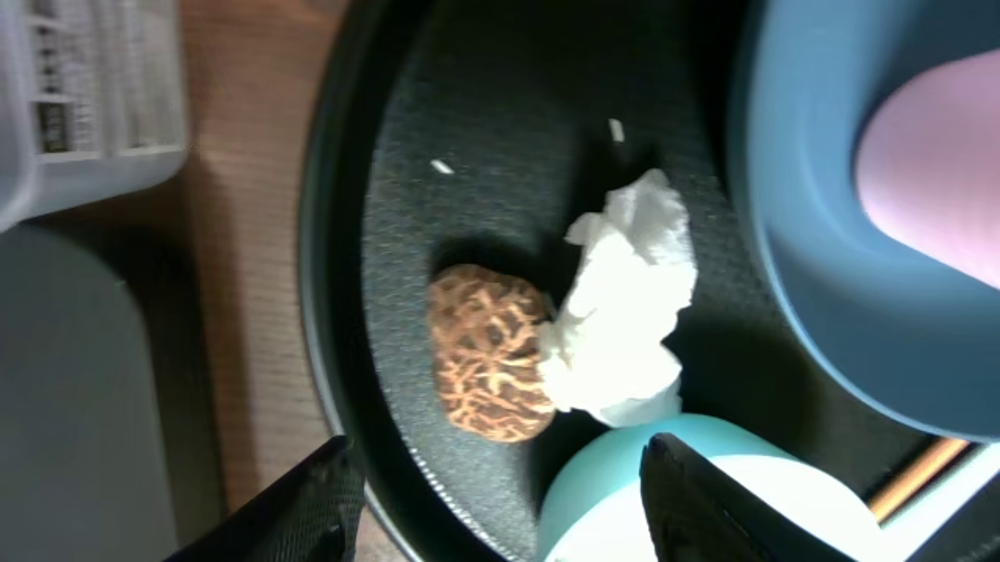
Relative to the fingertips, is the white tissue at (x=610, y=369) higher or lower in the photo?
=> higher
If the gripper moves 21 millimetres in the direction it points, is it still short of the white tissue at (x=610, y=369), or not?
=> yes
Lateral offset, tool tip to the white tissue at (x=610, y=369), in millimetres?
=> 31 millimetres to the right
